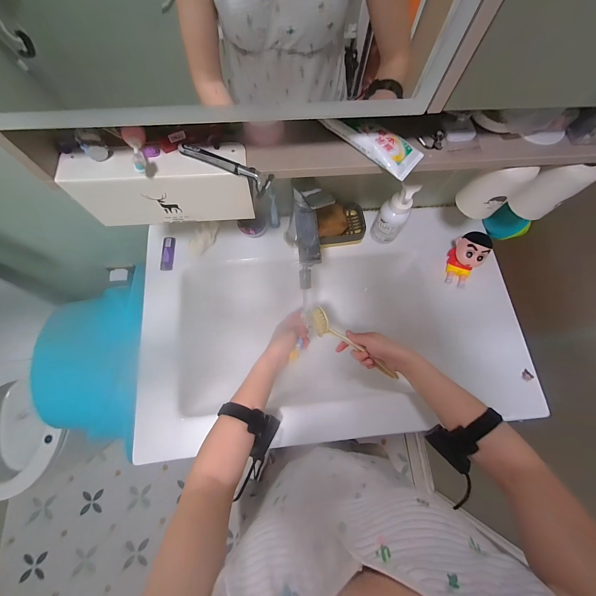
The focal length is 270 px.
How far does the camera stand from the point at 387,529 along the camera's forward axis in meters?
0.238

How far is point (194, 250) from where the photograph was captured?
59.9cm

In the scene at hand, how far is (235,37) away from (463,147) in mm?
480

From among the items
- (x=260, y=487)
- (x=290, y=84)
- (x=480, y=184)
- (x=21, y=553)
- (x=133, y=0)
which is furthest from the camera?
(x=133, y=0)

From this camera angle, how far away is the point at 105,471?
116.7 cm

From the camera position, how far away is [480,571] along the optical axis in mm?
200

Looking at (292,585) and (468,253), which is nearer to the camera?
(292,585)

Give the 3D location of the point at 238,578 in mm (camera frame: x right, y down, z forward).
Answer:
(-46, 216, 208)

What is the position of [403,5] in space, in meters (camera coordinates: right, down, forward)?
(0.203, -0.564, 0.521)

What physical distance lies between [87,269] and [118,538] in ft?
3.673

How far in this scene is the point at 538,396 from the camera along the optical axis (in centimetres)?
53.8

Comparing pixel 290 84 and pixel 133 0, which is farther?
pixel 133 0

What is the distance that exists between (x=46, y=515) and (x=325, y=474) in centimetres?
139.3

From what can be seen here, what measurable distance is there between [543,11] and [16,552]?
2226mm

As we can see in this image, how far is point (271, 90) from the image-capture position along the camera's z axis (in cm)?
62.1

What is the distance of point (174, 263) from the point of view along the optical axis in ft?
1.963

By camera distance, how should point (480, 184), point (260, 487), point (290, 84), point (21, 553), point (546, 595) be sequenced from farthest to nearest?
point (21, 553) > point (290, 84) > point (260, 487) > point (480, 184) > point (546, 595)

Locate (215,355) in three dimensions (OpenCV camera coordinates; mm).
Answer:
(-194, 136, 634)

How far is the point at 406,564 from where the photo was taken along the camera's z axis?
20.8cm

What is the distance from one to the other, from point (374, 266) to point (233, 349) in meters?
0.425

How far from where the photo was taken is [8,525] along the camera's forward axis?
1053 millimetres

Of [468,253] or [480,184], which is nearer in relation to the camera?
[480,184]

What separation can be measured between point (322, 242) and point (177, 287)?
336 millimetres
